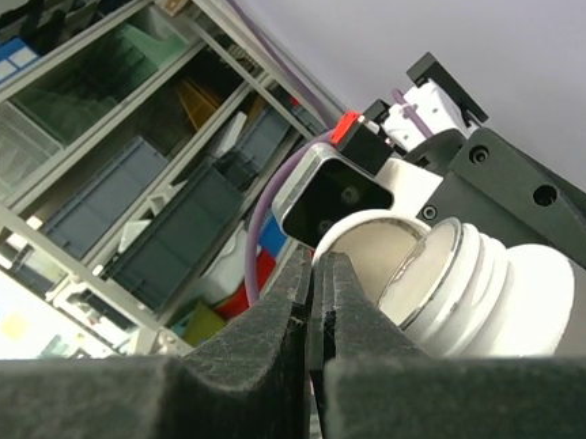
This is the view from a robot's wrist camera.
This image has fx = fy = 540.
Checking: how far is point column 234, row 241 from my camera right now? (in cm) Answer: about 220.0 centimeters
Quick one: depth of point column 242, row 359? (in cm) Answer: about 7.8 centimeters
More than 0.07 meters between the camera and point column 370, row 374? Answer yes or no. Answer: no
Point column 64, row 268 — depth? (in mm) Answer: about 1845 millimeters
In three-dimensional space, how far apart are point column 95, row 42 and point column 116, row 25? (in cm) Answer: about 11.7 centimeters
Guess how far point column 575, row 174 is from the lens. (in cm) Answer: about 66.0 centimeters
